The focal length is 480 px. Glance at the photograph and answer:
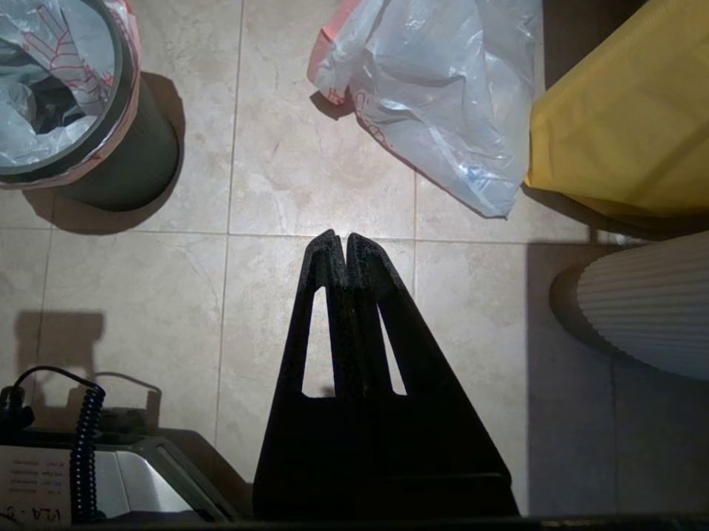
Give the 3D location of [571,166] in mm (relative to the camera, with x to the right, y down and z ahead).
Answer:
(290, -134, 668)

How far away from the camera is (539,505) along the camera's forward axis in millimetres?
725

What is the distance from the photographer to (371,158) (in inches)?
30.93

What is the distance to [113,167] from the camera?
23.46 inches

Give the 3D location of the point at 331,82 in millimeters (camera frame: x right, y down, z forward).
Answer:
(-34, -264, 681)

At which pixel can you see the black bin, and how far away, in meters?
[146, 161], 0.666 meters

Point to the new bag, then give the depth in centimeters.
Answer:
(448, 95), 65.8 centimeters

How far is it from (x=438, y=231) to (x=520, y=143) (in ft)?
0.57

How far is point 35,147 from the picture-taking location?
1.657 feet

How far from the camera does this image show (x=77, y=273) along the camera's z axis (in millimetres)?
749

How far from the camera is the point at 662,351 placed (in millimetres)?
586

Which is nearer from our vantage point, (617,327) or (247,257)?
(617,327)

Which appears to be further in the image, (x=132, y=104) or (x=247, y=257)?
(x=247, y=257)

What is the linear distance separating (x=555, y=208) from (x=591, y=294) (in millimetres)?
182

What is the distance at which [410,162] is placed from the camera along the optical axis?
0.78 meters

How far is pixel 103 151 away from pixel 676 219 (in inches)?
30.58

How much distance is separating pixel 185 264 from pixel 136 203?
129 mm

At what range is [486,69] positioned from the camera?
0.64 meters

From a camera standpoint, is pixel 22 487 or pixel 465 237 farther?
pixel 465 237
